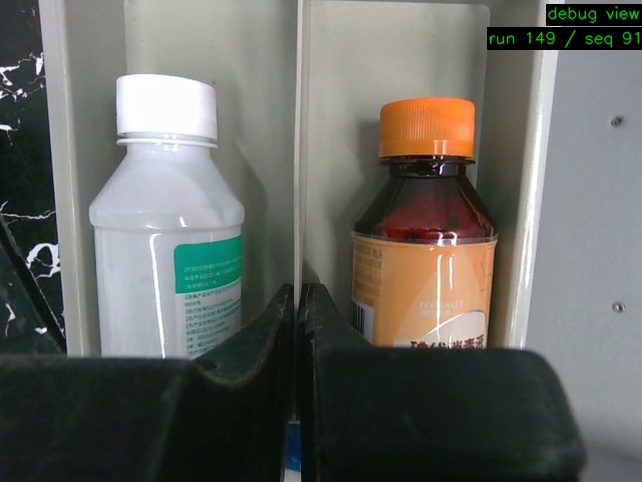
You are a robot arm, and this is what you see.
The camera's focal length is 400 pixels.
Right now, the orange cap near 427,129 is 7 cm from the gripper tips.
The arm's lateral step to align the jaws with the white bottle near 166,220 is 3 cm left.
